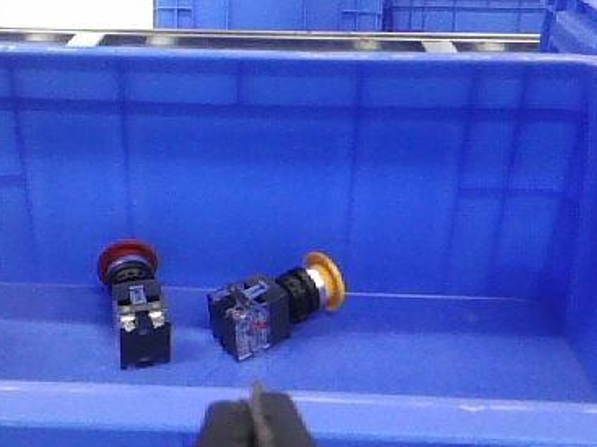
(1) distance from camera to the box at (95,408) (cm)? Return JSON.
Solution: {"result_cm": 18.3}
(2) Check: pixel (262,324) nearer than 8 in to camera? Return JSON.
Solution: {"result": false}
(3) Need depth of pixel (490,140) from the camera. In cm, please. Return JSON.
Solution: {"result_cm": 48.8}
